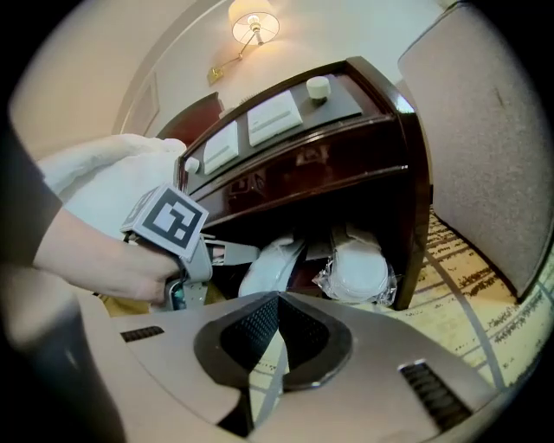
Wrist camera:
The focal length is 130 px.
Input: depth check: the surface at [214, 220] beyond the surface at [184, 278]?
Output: yes
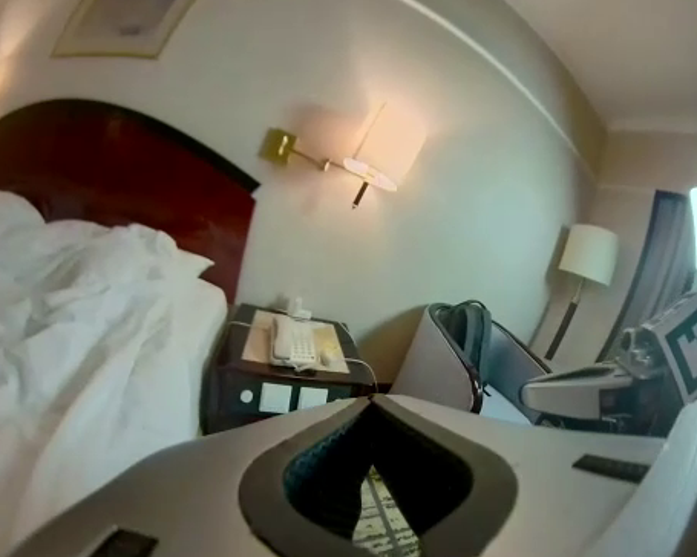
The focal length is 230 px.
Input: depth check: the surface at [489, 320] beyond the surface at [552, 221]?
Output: no
